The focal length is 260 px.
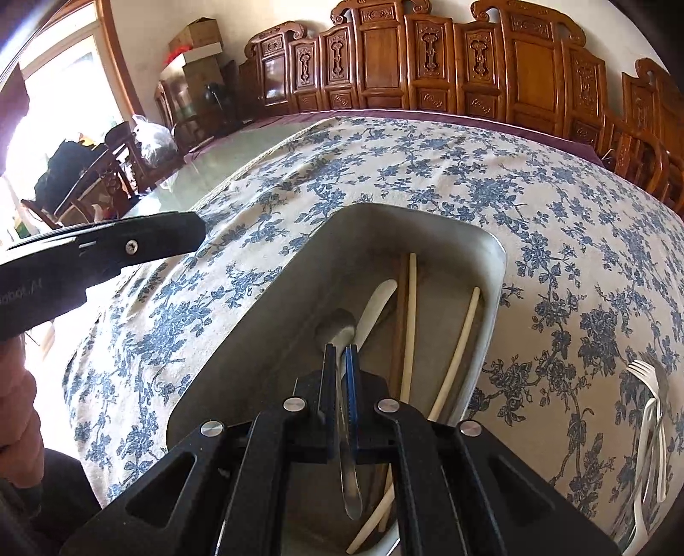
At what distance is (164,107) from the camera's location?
46.31 inches

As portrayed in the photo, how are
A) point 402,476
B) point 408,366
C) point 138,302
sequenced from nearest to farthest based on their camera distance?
1. point 402,476
2. point 408,366
3. point 138,302

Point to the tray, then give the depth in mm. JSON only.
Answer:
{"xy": [295, 274], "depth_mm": 165}

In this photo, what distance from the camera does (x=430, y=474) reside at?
5.0 centimetres

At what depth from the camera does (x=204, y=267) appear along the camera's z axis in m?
0.268

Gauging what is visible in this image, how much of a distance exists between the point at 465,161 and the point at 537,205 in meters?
0.134

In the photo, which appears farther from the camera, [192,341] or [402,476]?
[192,341]

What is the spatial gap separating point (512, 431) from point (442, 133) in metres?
0.479

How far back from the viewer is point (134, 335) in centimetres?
21.7

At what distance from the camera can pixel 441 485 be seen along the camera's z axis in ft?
0.152

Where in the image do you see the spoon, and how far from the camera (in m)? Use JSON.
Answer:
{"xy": [342, 338], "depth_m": 0.171}

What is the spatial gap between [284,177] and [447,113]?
947mm

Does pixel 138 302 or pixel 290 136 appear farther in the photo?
pixel 290 136

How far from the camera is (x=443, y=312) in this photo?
0.176 meters

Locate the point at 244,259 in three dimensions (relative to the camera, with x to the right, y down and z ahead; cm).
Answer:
(-9.9, -3.0, 26.0)

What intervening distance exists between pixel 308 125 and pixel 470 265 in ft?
1.940

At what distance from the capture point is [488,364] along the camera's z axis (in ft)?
0.480

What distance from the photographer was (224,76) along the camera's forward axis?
127.1cm

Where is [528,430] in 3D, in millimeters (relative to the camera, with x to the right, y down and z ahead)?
(113, 86, 111)
